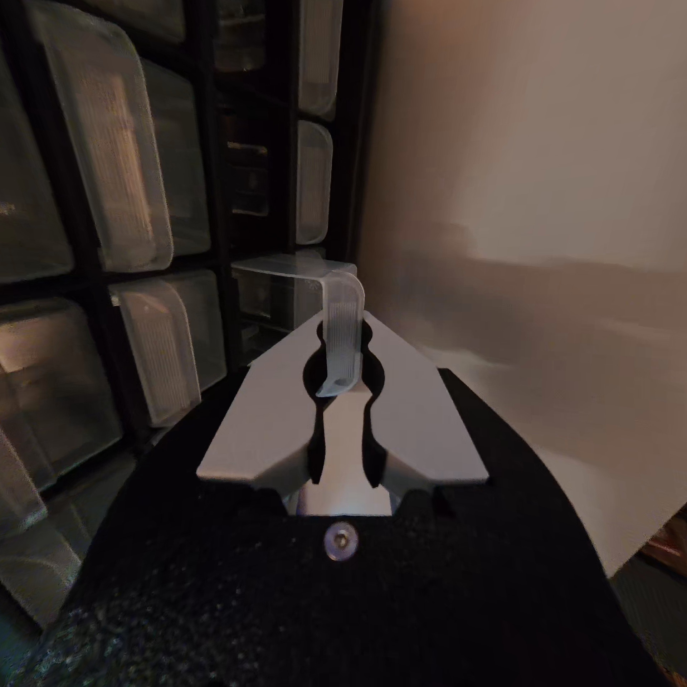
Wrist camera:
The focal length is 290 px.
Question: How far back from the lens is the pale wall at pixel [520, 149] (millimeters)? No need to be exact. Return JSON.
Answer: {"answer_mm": 147}

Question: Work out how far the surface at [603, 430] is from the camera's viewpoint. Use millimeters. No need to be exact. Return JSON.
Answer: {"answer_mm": 177}

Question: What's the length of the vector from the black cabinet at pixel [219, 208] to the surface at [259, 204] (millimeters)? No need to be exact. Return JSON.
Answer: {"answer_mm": 44}

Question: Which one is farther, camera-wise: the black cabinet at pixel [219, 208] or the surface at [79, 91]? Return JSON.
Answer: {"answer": "black cabinet at pixel [219, 208]"}

